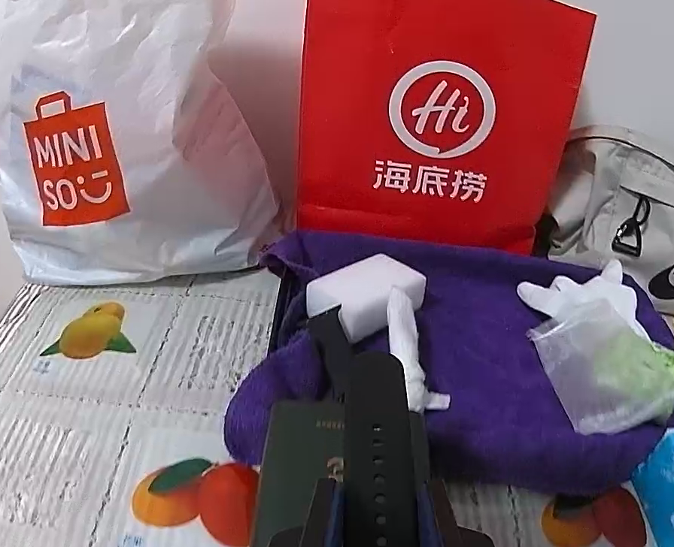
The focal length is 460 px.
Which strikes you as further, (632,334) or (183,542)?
(632,334)

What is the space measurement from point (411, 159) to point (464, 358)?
6.77 inches

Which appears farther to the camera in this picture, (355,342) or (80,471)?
(355,342)

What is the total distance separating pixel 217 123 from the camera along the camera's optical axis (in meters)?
0.332

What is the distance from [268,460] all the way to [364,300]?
0.494 ft

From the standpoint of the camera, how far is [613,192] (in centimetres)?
40.3

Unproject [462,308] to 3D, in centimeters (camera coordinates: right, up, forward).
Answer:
(10.9, -2.9, 38.9)

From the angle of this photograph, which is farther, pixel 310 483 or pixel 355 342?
pixel 355 342

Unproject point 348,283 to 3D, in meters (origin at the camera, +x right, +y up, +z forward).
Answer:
(0.008, -0.007, 0.336)

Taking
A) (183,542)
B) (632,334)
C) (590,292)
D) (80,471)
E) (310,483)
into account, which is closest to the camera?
(310,483)

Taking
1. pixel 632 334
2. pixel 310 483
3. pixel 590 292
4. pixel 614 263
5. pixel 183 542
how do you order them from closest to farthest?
pixel 310 483, pixel 183 542, pixel 632 334, pixel 590 292, pixel 614 263

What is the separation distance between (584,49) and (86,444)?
1.548ft

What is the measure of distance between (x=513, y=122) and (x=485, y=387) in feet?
0.720

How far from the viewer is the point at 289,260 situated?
1.202ft

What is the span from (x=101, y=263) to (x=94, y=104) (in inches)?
5.71

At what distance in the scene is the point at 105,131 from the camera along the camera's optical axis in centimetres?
27.9

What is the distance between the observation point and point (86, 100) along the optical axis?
26.6 centimetres

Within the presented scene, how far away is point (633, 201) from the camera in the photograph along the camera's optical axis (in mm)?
394

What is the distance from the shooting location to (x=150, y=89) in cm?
27.3

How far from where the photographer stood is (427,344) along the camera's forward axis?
13.34 inches

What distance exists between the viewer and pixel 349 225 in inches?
16.65

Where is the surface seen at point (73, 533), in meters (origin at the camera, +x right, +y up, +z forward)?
(-0.156, -0.136, 0.202)

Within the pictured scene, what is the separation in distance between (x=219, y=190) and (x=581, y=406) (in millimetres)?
319
